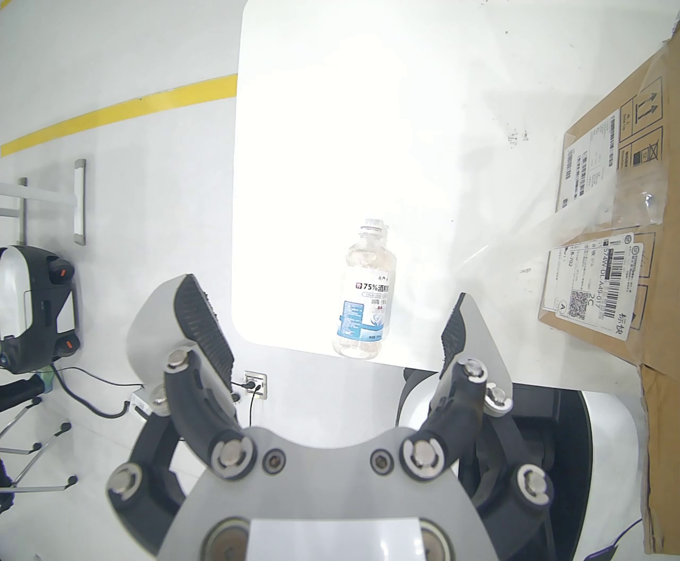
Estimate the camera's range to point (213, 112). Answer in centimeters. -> Its depth is about 109 centimeters.
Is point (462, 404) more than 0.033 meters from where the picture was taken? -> Yes
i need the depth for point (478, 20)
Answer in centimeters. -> About 30 centimeters from the camera.
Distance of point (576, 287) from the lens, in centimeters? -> It's about 24 centimeters away.
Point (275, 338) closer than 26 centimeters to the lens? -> No
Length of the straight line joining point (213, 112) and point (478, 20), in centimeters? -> Best guess: 114 centimeters.
